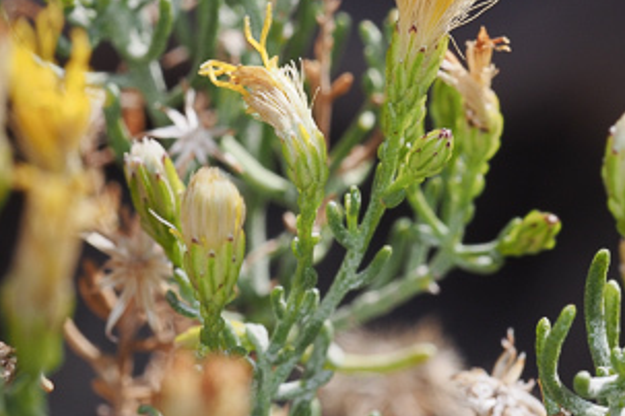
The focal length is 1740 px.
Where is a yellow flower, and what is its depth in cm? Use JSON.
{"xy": [44, 266], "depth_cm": 8.6}
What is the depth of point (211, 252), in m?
0.106
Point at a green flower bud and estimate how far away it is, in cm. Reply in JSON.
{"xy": [213, 237], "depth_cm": 10.5}
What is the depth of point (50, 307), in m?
0.087
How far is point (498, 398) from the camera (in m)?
0.118
